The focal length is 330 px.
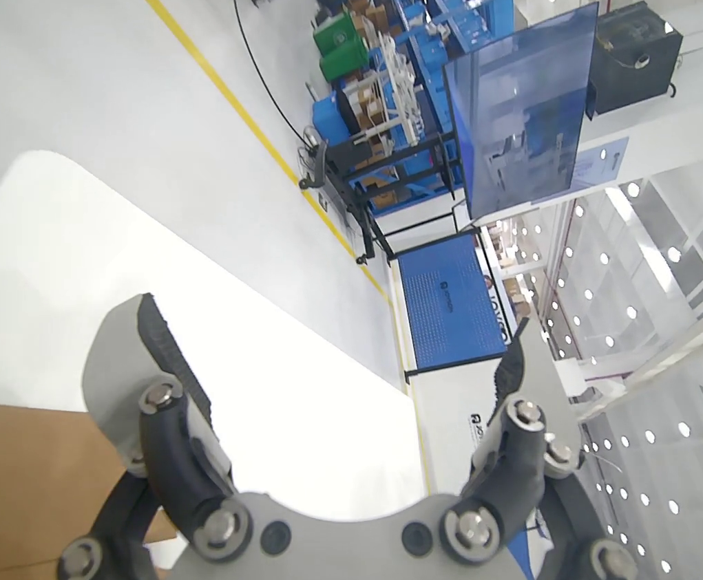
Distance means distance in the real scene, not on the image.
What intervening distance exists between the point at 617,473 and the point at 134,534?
7.718 m

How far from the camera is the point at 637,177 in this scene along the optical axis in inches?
122.30

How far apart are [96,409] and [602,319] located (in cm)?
701.8

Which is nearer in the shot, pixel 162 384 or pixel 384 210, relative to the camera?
pixel 162 384

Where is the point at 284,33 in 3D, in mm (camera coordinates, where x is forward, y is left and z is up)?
(2863, 578, 2223)

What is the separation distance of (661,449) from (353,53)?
6834mm

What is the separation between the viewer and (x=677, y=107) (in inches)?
98.89

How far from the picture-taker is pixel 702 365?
3.924m

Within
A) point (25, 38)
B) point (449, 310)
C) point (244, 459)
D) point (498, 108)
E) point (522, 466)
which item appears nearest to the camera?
point (522, 466)

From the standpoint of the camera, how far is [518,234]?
5928 mm

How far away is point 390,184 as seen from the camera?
9.303 feet

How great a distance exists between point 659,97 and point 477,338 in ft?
8.475

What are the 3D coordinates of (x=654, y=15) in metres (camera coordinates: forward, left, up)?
(2.342, -2.323, 2.116)

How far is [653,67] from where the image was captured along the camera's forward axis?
2.356 metres

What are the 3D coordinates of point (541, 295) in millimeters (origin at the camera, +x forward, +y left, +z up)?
(6192, -3605, -102)

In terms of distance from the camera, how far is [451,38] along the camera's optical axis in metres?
3.274

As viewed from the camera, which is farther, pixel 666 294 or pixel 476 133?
pixel 666 294

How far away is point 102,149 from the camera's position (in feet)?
3.003

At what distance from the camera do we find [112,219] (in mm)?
229

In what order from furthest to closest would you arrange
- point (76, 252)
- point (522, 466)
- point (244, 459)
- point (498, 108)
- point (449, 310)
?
point (449, 310) > point (498, 108) > point (244, 459) > point (76, 252) > point (522, 466)

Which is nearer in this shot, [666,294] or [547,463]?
[547,463]

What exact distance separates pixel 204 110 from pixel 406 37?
2918mm

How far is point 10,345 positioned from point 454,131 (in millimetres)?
2383
